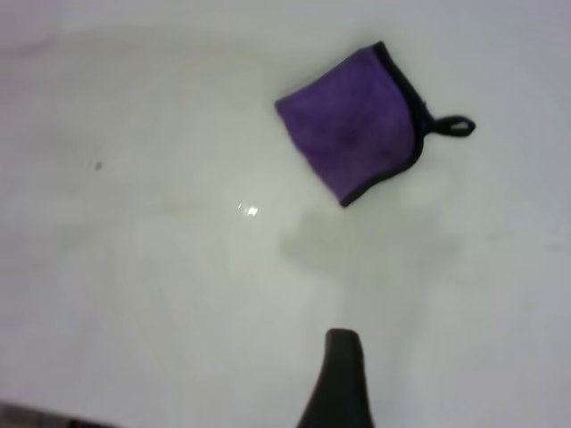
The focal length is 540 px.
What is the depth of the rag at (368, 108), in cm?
49.2
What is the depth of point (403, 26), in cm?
49.5
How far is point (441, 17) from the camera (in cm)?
49.4
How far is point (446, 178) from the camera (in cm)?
50.7
